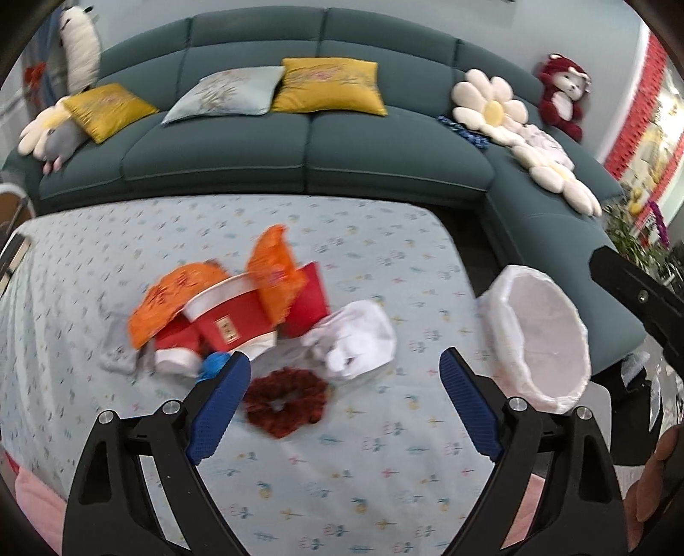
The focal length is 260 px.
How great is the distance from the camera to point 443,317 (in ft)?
1.136

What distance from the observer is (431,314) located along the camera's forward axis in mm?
348

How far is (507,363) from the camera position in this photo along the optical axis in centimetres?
28.4

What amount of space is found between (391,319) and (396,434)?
0.146 metres

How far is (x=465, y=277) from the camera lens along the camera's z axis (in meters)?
0.399

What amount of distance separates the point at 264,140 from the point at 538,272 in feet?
2.672

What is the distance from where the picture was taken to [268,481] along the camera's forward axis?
198mm

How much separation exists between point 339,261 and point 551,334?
456 mm

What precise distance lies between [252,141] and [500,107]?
1.287 metres

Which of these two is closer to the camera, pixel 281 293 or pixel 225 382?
pixel 225 382

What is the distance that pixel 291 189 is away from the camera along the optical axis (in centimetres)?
86.7

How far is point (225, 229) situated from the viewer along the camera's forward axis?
39.4 centimetres

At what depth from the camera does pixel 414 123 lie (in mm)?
876

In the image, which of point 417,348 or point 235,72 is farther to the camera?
point 235,72

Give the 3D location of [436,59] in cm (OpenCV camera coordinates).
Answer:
(49.9, -116.5, 97.9)

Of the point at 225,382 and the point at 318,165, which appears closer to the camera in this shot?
the point at 225,382

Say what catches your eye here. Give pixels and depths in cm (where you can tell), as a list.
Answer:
- crumpled white tissue [355, 338]: 28.0 cm
- dark red frilly ring [287, 400]
- cloth-covered table [364, 240]: 41.5 cm
- small blue scrap [214, 364]
- white-lined bin [543, 334]: 42.5 cm

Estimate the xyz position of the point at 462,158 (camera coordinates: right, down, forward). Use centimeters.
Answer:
(43.7, -43.3, 82.0)
